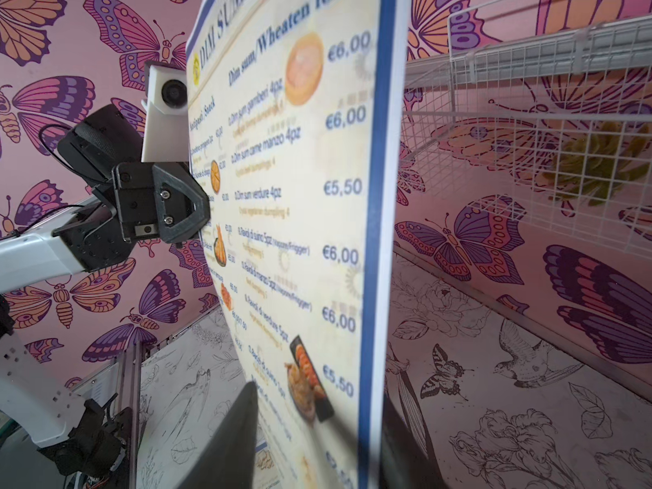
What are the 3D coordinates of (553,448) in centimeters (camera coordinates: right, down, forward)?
(29.2, 24.5, 37.8)

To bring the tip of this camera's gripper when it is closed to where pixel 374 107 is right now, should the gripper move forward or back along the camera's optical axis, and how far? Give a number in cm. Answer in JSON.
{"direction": "back", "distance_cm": 3.7}

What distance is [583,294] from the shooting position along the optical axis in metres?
0.421

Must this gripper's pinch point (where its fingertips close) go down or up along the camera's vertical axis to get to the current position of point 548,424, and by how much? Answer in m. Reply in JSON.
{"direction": "down", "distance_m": 0.179}

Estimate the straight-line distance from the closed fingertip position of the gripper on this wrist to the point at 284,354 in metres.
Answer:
0.024

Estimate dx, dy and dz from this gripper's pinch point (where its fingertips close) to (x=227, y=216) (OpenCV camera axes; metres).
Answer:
(-0.054, -0.065, 0.066)

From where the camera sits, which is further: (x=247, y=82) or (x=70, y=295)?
(x=70, y=295)

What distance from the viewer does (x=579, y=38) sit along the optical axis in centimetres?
25.0

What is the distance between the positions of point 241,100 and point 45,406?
60.5cm

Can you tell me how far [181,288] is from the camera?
0.813m

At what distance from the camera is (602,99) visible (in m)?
0.296

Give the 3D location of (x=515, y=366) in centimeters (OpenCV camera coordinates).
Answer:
(29.8, 18.1, 45.8)

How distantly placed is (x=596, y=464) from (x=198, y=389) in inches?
26.48

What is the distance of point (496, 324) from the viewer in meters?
0.516

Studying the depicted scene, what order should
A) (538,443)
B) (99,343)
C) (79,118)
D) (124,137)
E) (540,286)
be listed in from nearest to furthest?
(124,137), (538,443), (540,286), (79,118), (99,343)

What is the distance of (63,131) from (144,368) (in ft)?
1.875

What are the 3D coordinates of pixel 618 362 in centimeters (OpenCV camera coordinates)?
(42.4, 16.0, 43.1)

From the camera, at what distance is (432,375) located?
1.594ft

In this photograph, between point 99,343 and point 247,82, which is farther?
point 99,343

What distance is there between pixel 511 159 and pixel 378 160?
433 mm

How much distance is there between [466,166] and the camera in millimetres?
466

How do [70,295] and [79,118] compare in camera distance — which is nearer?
[79,118]

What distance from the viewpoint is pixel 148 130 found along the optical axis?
0.226 metres

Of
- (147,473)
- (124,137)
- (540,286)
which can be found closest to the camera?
(124,137)

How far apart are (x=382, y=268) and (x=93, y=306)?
3.015 feet

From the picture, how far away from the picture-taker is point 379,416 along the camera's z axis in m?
0.072

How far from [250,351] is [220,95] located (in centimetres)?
13.3
